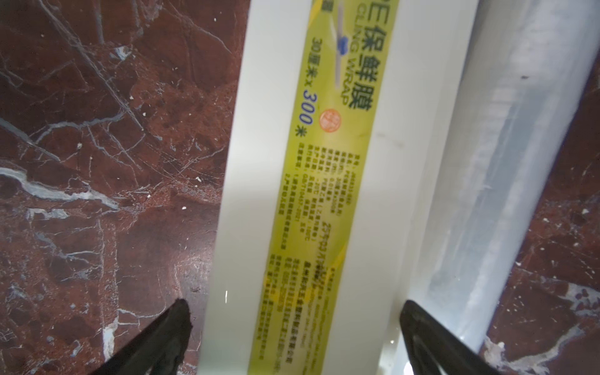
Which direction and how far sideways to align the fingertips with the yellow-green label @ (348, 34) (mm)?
right 20 mm
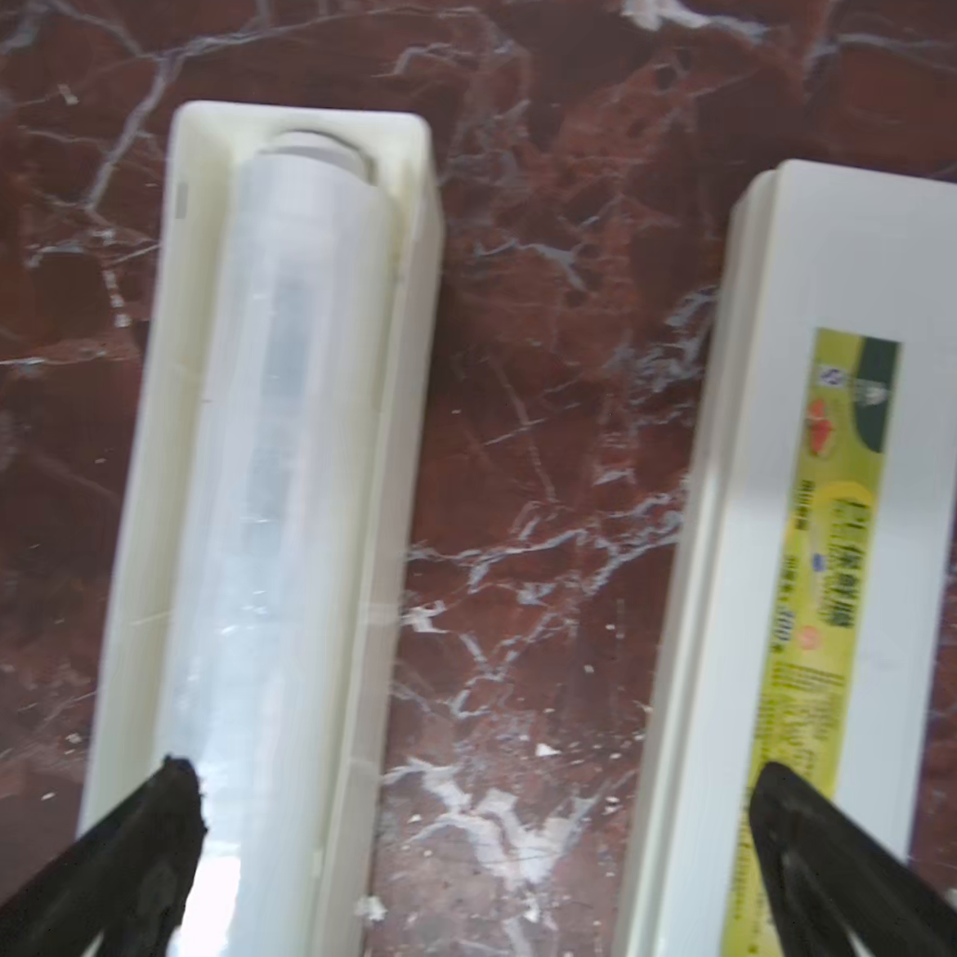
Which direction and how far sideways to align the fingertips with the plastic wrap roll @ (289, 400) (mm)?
left 63 mm
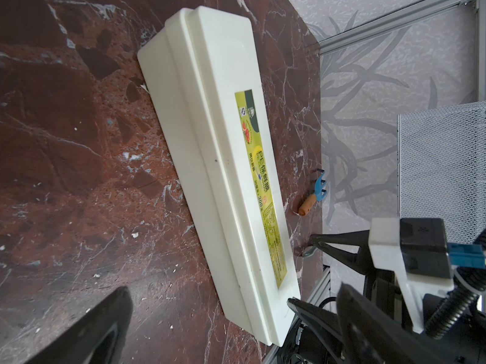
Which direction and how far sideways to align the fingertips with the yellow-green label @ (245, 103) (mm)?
right 12 mm
